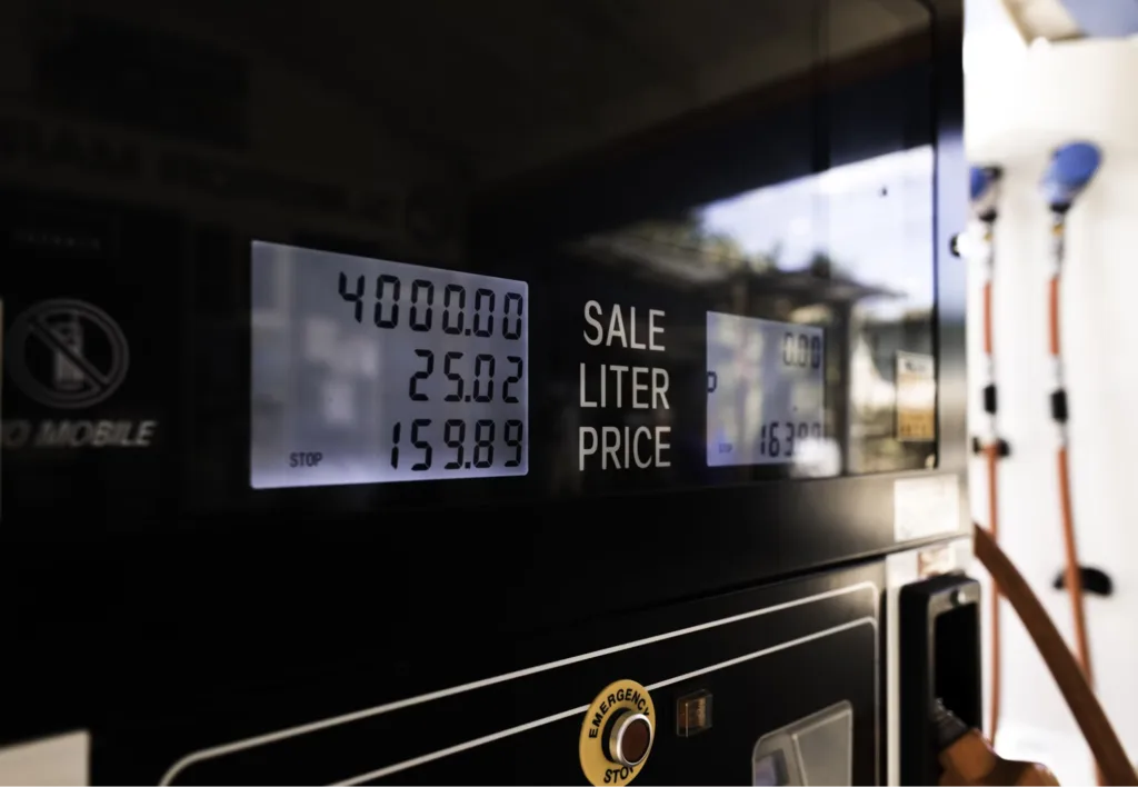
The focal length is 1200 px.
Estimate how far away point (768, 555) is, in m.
0.79
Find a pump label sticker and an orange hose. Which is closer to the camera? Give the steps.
Pump label sticker: pixel (67, 355), depth: about 51.8 cm
Orange hose: pixel (994, 518), depth: about 204.6 cm
Depths: 51.8 < 204.6
Closer: pump label sticker
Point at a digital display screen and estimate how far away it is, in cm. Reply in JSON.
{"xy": [385, 371], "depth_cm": 61.7}
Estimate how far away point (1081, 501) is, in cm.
193.0
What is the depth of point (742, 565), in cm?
77.3
